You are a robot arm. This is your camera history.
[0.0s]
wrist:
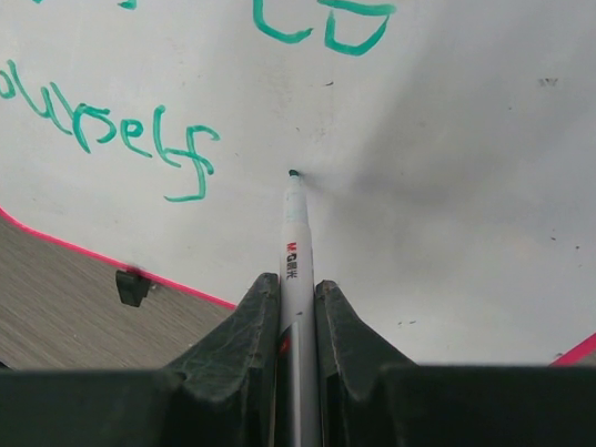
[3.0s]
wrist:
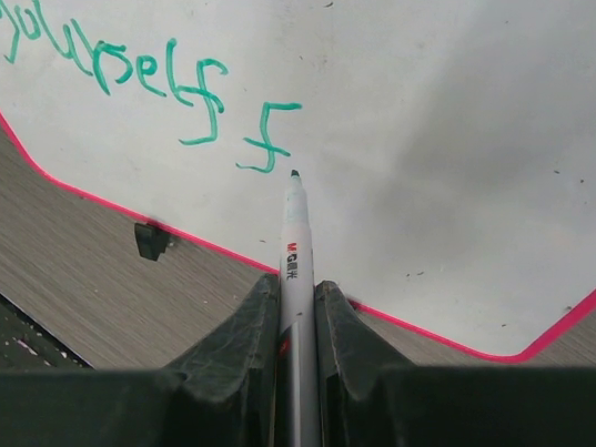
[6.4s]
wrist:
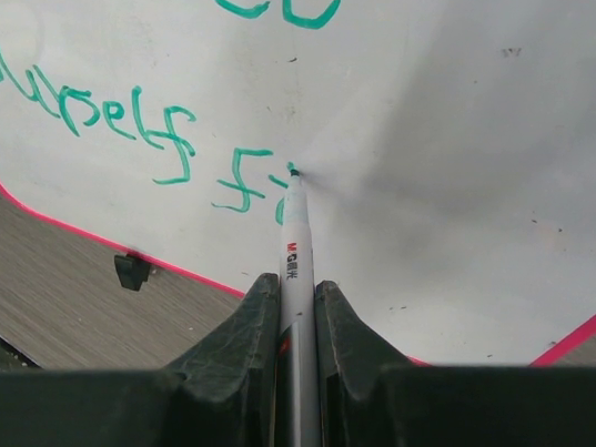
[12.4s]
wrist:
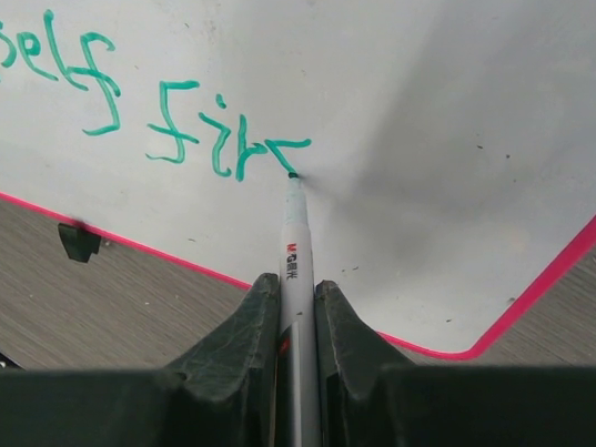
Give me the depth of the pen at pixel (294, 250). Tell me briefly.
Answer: Roughly 142 mm from the viewpoint.
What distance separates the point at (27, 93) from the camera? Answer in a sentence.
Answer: The point at (27, 93) sits about 210 mm away.
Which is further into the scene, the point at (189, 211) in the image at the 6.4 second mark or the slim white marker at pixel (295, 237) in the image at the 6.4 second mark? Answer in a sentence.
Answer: The point at (189, 211) in the image at the 6.4 second mark is deeper.
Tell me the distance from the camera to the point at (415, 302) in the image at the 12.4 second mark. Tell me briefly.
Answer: Approximately 230 mm.
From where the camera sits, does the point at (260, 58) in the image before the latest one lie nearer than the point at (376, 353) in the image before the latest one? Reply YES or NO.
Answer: NO
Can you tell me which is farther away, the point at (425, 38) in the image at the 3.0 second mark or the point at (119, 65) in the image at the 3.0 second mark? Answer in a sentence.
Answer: It would be the point at (119, 65) in the image at the 3.0 second mark.
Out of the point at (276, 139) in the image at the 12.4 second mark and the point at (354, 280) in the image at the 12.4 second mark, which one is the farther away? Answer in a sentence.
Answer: That's the point at (354, 280) in the image at the 12.4 second mark.
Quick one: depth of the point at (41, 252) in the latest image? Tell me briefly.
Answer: Close to 348 mm.
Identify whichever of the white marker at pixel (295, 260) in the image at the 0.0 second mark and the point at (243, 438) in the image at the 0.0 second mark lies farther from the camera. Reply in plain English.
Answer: Probably the white marker at pixel (295, 260) in the image at the 0.0 second mark.
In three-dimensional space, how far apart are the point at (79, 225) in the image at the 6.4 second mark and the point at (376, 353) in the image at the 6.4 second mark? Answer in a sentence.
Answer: That's roughly 284 mm.
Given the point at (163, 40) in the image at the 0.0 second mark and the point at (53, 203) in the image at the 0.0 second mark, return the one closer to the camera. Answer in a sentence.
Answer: The point at (163, 40) in the image at the 0.0 second mark is nearer the lens.
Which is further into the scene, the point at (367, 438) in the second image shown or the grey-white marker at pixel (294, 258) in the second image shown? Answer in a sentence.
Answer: It would be the grey-white marker at pixel (294, 258) in the second image shown.
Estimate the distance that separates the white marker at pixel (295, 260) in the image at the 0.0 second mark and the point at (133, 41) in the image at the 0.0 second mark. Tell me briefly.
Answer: Straight line: 91 mm.
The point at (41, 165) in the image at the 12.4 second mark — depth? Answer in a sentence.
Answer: That's 261 mm.
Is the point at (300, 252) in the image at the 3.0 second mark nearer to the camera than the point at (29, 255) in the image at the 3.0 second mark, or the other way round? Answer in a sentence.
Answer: The point at (300, 252) in the image at the 3.0 second mark is the nearer one.
